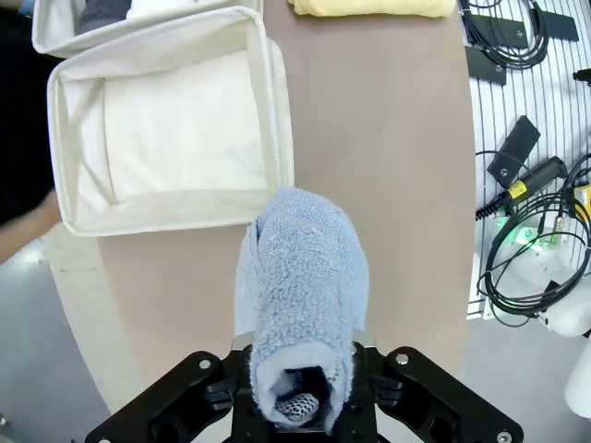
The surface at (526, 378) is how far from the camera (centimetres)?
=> About 159.0 cm from the camera.
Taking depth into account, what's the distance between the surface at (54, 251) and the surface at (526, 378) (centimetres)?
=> I'd say 287.4 cm.
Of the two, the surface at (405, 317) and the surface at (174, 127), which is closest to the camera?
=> The surface at (174, 127) is in front.
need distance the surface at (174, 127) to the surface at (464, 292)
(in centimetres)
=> It comes to 50.9 cm.
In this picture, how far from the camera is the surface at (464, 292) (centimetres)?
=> I'd estimate 48.9 cm.
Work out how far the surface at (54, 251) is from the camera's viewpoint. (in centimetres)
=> 145.4 cm.
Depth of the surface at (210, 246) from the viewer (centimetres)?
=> 47.5 cm, roughly.
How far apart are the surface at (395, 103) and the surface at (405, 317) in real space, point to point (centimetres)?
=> About 32.7 cm, straight-line.
